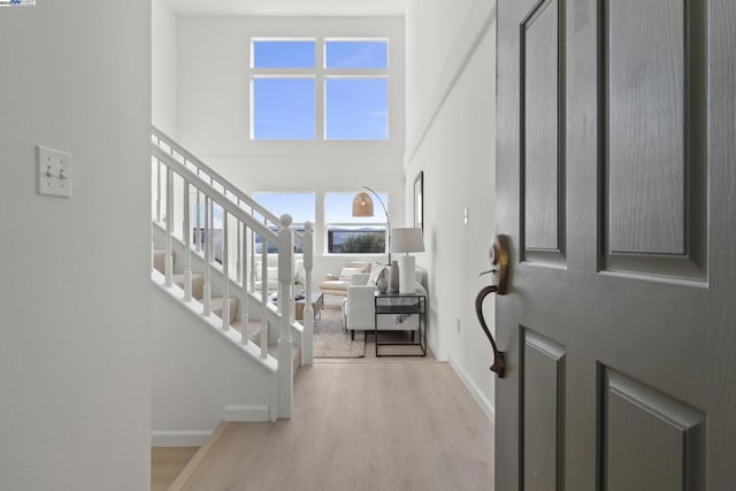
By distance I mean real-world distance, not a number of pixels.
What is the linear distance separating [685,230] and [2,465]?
1.39 metres

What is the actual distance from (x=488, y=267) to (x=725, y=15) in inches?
83.6

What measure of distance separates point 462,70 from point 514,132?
240 centimetres

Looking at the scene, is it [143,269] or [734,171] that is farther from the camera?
[143,269]

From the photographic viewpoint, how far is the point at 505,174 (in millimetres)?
1143

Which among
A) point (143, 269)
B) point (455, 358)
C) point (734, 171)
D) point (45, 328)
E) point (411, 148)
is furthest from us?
point (411, 148)

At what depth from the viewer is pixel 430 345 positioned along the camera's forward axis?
4.94 metres

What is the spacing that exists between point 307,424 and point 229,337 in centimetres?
67

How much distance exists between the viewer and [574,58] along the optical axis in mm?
798

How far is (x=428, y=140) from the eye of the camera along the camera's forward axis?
5.16 metres

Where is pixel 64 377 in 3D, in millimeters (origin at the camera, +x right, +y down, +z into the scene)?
(-819, 357, 1196)

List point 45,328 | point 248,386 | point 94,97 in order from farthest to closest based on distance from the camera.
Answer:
point 248,386
point 94,97
point 45,328

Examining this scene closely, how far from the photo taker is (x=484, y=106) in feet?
8.70

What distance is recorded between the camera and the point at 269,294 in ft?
18.1

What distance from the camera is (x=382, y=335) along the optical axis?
5695mm

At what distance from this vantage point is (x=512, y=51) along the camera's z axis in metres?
1.09

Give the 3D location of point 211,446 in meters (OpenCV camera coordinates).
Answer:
(-0.79, 1.01, 2.23)

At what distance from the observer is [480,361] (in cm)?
275

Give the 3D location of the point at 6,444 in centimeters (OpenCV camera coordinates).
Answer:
(-82, 45, 100)

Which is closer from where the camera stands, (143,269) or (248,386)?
(143,269)

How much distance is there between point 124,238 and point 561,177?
1363mm

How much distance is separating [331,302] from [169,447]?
5.64m

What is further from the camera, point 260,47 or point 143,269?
point 260,47
